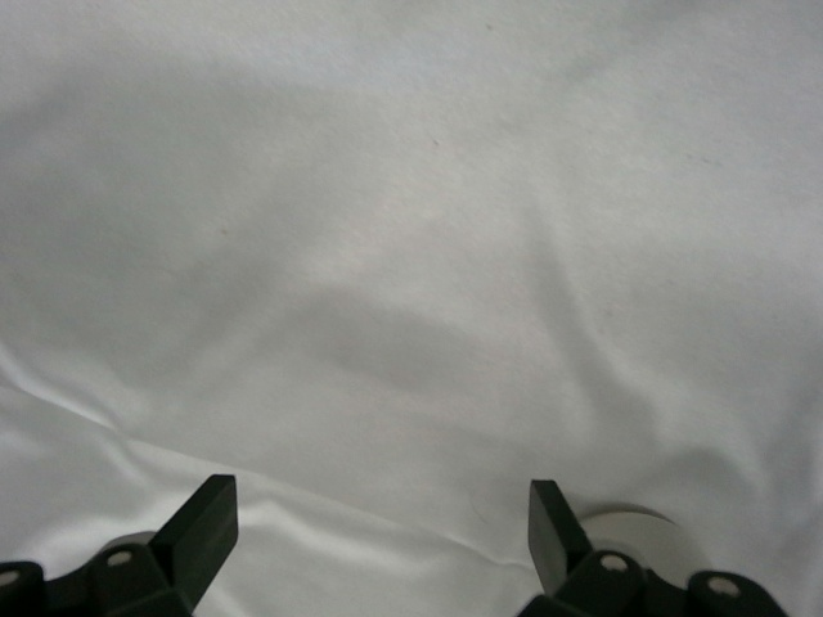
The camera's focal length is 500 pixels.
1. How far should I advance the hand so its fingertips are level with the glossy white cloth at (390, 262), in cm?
Around 6.5cm forward.
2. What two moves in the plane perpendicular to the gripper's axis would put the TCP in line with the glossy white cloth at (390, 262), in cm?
You'd move 0.1cm left and 8.0cm up.
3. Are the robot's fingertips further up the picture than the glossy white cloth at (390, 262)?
No.
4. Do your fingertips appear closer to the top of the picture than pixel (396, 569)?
Yes.
